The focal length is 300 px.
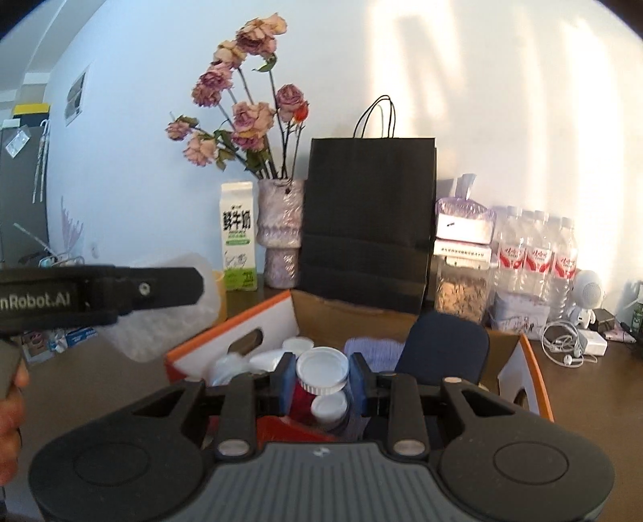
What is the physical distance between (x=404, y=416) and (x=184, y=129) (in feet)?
2.448

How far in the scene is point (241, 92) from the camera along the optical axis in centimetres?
67.5

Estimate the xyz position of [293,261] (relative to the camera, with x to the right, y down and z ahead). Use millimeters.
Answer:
(-64, -63, 653)

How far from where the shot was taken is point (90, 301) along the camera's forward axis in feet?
0.268

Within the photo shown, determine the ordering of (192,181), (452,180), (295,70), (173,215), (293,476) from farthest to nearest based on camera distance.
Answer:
(173,215), (192,181), (295,70), (452,180), (293,476)

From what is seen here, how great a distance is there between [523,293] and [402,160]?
349mm

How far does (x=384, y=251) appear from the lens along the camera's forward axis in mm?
542

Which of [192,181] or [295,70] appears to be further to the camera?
[192,181]

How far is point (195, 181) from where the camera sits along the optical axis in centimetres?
84.0

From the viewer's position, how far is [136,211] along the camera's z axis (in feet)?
3.339

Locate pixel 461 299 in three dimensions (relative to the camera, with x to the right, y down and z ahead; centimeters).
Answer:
(24.8, 1.7, 49.5)

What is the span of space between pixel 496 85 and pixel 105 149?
1564 mm

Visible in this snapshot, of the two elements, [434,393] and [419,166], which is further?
[419,166]

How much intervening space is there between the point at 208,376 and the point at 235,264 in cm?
37.7

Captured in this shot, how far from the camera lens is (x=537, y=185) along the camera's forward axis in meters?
0.473

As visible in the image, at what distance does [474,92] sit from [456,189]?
0.234 metres

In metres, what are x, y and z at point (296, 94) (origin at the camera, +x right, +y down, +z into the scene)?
(-0.047, -0.355, 0.457)

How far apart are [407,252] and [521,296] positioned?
9.31 inches

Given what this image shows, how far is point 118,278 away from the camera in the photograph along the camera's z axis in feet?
0.293

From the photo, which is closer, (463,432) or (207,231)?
(463,432)

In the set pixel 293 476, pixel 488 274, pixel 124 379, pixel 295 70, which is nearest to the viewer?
pixel 293 476

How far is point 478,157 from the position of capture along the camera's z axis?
1.685ft

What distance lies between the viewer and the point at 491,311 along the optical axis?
494 millimetres
